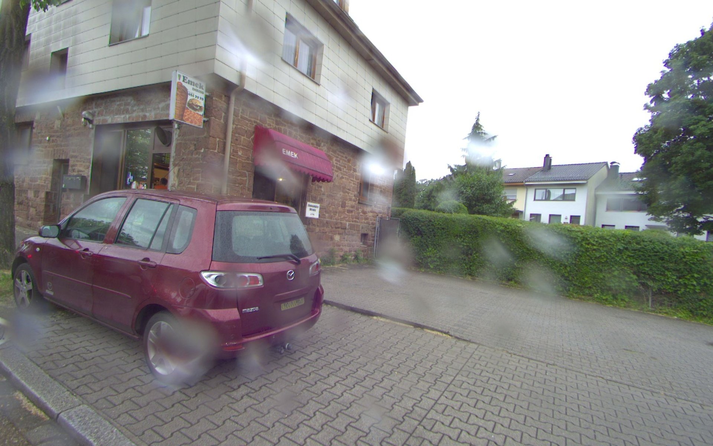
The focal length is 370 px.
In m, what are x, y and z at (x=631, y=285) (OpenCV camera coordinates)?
(7.60, 1.42, 10.18)

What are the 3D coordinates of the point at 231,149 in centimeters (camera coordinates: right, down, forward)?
(-274, -173, 790)

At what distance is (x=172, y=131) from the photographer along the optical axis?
7985mm

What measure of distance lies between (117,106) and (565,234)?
12840 mm

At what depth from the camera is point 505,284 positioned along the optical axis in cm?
1164

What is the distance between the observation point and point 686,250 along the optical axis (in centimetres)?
972

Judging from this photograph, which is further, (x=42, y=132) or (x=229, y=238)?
(x=42, y=132)

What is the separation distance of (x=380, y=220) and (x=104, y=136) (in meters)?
8.99

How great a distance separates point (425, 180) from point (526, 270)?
1863 inches

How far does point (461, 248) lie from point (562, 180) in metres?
30.7

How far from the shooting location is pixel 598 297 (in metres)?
10.4

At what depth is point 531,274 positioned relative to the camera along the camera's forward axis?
1139 centimetres

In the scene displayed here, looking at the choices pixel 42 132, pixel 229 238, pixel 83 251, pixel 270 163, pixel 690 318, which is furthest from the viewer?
pixel 42 132

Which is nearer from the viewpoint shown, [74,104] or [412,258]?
[74,104]

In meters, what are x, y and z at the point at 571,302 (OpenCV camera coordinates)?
(5.87, 1.83, 10.07)

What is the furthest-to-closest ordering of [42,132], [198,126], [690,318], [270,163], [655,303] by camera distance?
[42,132] → [655,303] → [690,318] → [270,163] → [198,126]

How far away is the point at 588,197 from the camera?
36432mm

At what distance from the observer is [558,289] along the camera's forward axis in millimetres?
10949

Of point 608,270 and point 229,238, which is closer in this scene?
point 229,238

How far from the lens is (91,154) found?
9.60 meters

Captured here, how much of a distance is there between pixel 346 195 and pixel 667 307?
953cm

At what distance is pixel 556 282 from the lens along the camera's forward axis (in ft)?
36.3

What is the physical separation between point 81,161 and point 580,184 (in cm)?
4030
